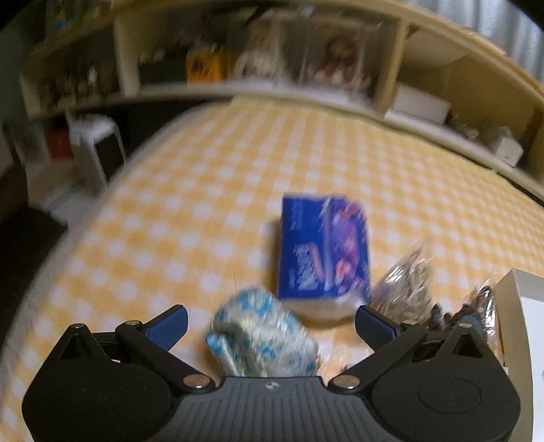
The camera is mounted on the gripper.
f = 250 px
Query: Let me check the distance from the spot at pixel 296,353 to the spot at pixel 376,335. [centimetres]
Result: Roughly 6.7 cm.
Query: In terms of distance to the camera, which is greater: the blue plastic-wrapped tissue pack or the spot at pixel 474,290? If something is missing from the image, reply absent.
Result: It's the spot at pixel 474,290.
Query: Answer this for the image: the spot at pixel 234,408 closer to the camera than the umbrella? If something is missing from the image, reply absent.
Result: absent
